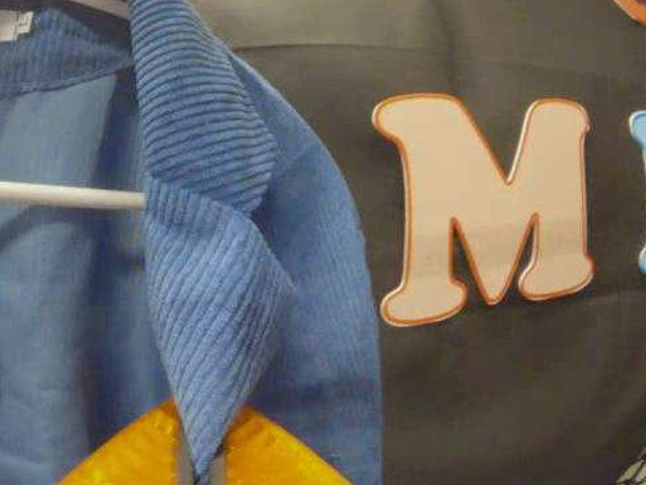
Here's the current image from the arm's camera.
> How far from the camera would you say the garment at (4, 263) is?
A) 11.6 cm
B) 5.8 cm
C) 2.9 cm
D) 1.5 cm
A)
> Would you say the spot at pixel (86, 131) or the spot at pixel (343, 170) is farther from the camera?
A) the spot at pixel (86, 131)
B) the spot at pixel (343, 170)
B)
> Depth comparison between the spot at pixel (2, 120) and the spot at pixel (498, 54): which is farther?
A) the spot at pixel (2, 120)
B) the spot at pixel (498, 54)
B)
> how far away is the spot at pixel (74, 115) from the camera in this shot
A) 6.2 cm
B) 1.4 cm
C) 2.9 cm
D) 13.0 cm
D)
> How far does the spot at pixel (431, 241) lie from the point of view of this shot?
A) 50.7 cm
B) 189.9 cm
C) 98.1 cm
D) 367.6 cm
A)
> How far off is the spot at pixel (477, 313) from whoever took this picture?
A) 73.3 cm
B) 52.1 cm
B)
> What's the straight distance from the spot at pixel (477, 313) over to the garment at (4, 263)?
A) 51.8 cm
B) 35.6 cm
A)
